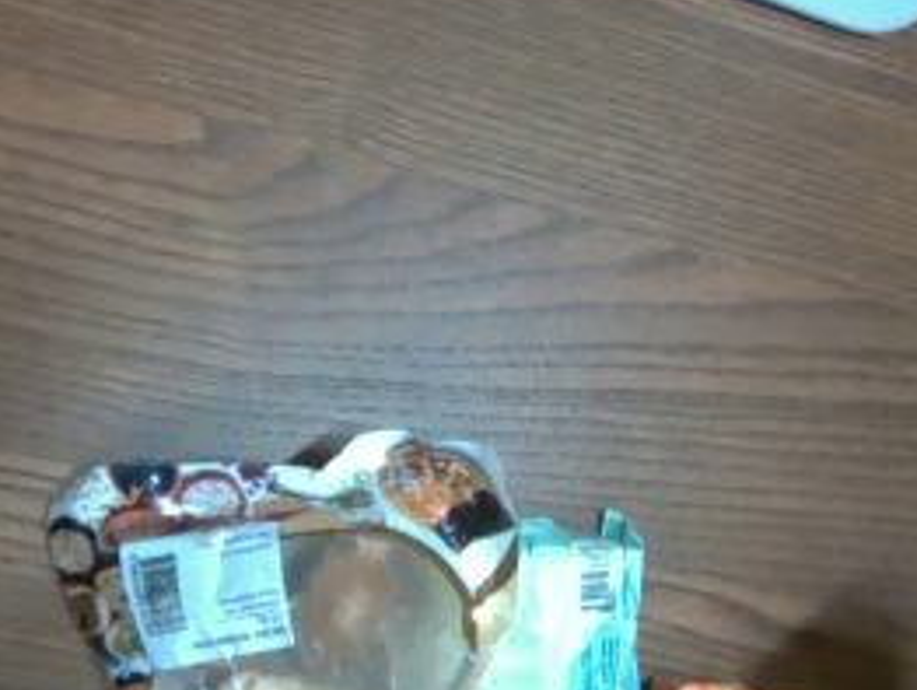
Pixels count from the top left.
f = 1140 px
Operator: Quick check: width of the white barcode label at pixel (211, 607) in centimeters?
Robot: 4.6 cm.
